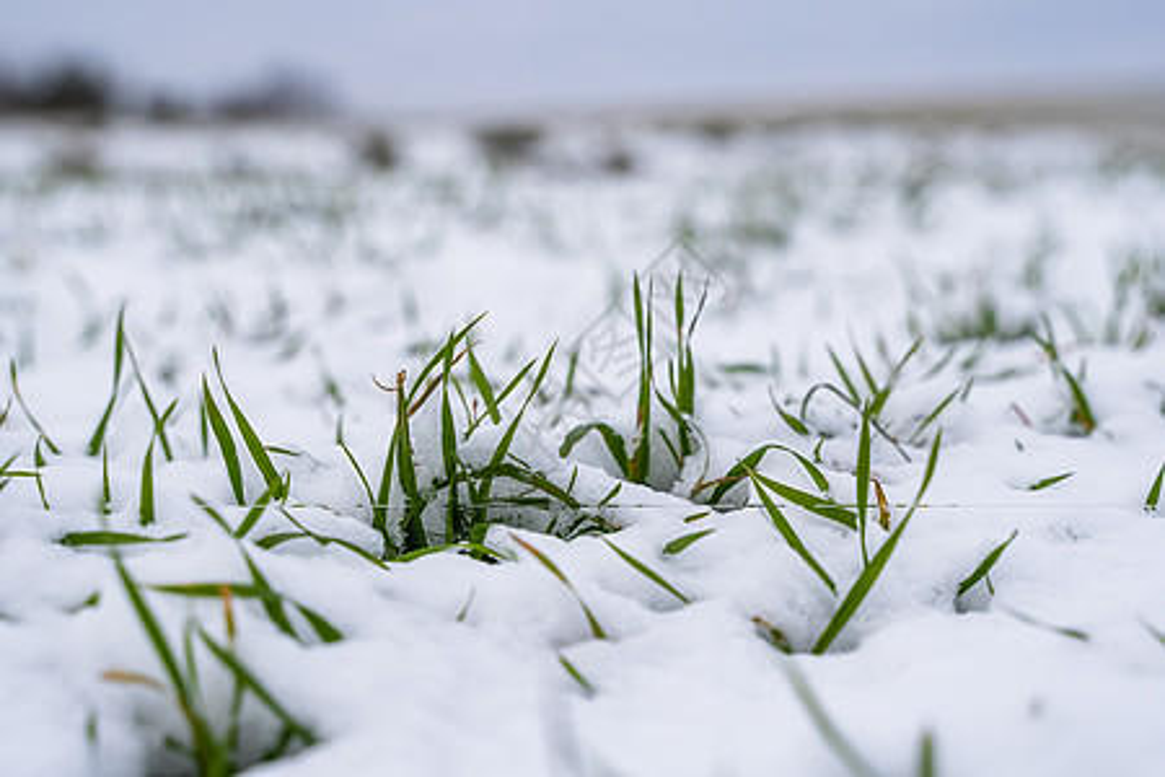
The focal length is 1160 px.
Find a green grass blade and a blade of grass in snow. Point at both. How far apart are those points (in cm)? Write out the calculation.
Green grass blade: at (154, 630), depth ≈ 31.6 cm
Blade of grass in snow: at (876, 563), depth ≈ 38.0 cm
Difference across the image ≈ 21.3 cm
Depth difference = 38.0 - 31.6 = 6.4 cm
Straight-line distance = √(difference across the image² + depth difference²) = √(21.3² + 6.4²) = 22.2 cm
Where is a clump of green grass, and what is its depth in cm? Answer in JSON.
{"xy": [456, 467], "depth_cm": 45.8}
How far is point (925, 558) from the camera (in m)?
0.408
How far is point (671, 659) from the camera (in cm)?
36.5
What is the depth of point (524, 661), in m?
0.361
